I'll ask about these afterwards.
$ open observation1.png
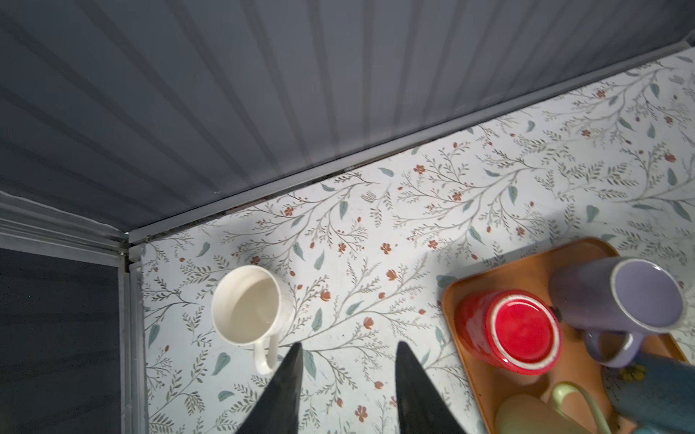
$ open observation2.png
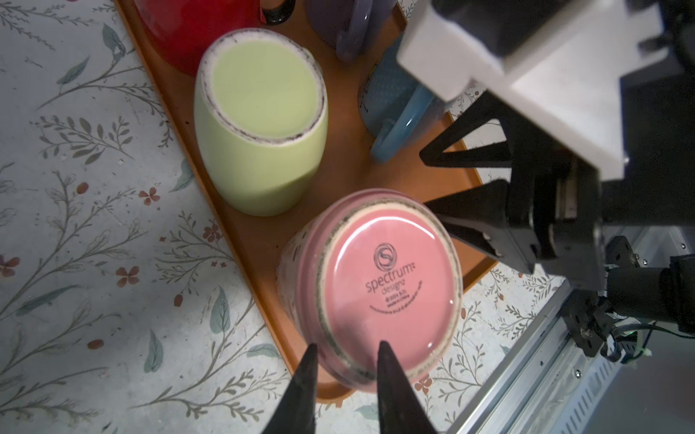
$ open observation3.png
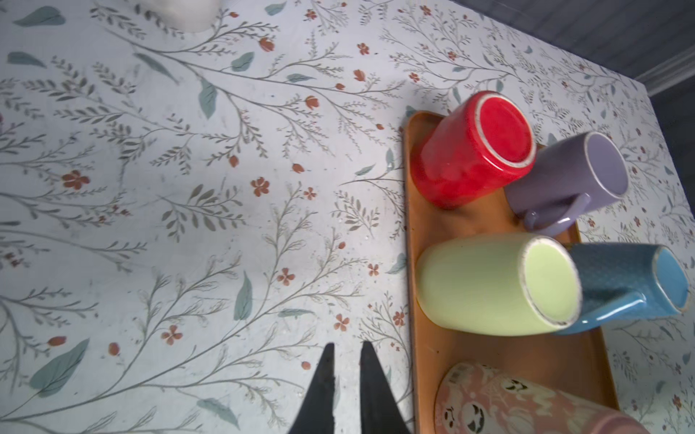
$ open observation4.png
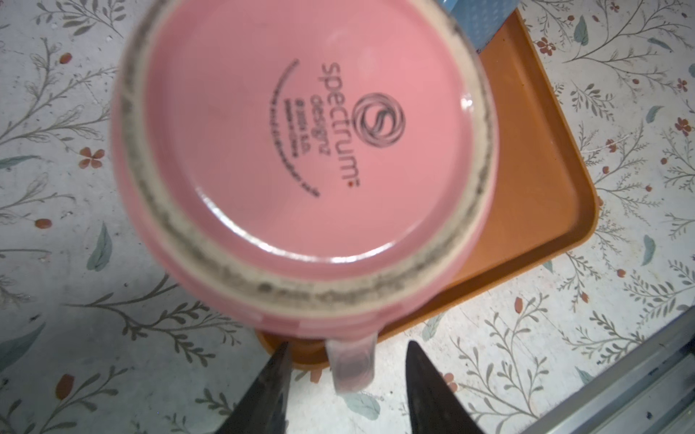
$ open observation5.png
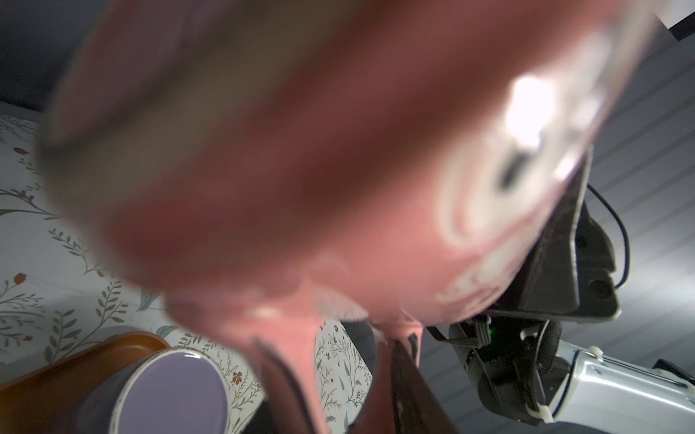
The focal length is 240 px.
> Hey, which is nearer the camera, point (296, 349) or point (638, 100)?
Point (296, 349).
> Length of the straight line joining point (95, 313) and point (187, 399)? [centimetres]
13.1 centimeters.
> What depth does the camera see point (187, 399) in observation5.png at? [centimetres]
15.6 centimeters.
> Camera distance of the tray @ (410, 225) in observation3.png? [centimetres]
24.9 centimeters.
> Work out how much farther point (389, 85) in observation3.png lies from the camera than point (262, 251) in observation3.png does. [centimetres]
9.4 centimeters.
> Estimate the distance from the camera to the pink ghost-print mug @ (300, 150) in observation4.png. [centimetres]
5.2 centimeters.
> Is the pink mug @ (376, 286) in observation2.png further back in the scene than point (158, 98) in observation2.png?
No.
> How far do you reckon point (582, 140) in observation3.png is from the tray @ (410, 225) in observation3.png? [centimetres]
20.1 centimeters.
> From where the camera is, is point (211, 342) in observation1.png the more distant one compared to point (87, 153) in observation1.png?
Yes.
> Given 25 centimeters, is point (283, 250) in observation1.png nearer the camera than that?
No.
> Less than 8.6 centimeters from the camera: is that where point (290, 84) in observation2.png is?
No.
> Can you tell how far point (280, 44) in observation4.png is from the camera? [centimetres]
5.3 centimeters.
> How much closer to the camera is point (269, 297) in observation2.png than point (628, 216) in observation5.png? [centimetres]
33.5 centimeters.
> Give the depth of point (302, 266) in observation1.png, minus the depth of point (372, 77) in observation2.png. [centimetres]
16.1 centimeters.
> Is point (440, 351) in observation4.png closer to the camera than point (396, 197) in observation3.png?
Yes.
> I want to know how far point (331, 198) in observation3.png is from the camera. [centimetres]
24.1 centimeters.
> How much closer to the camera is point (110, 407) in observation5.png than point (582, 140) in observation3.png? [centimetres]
13.0 centimeters.
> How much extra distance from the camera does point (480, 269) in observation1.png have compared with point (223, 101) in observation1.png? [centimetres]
8.2 centimeters.
